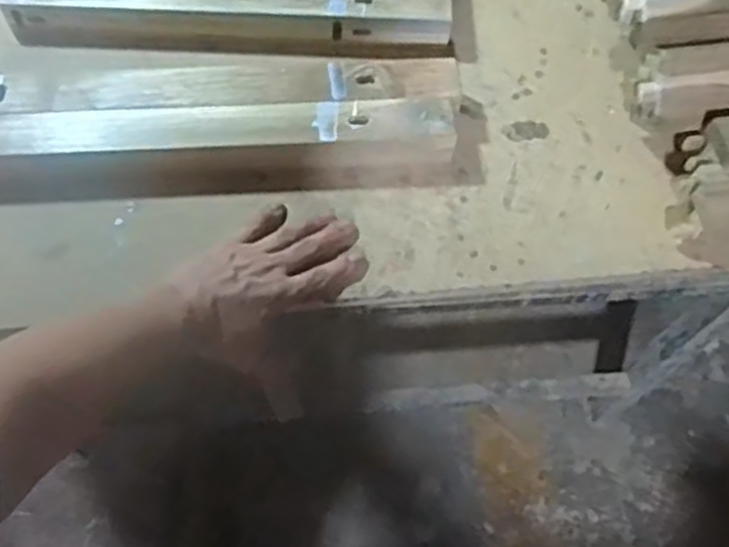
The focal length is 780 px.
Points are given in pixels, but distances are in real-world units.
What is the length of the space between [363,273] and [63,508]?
0.953 meters

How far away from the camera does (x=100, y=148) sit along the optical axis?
2.245 ft

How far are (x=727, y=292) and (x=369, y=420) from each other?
2.037 ft

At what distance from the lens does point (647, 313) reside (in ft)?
5.084

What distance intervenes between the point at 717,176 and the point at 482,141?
0.676 feet

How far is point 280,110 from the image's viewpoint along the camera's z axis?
0.698 metres

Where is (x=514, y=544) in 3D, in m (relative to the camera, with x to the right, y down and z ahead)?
(0.248, 0.445, 1.384)

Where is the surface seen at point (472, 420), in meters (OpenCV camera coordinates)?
(0.189, 0.255, 1.447)

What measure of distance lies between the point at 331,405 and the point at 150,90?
0.746 m

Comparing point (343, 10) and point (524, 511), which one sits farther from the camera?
point (524, 511)

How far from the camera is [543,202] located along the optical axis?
72.9cm

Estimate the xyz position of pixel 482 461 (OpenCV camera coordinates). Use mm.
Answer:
(202, 321, 1428)

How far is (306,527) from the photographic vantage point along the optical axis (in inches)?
52.27

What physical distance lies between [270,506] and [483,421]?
1.345 feet

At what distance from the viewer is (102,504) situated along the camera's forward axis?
54.57 inches

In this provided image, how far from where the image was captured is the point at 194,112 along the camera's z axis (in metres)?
0.697

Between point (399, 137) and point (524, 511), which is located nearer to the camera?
point (399, 137)

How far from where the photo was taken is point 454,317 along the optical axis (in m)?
1.501

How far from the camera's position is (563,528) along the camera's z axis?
4.578 ft

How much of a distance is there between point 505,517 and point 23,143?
1.039 metres
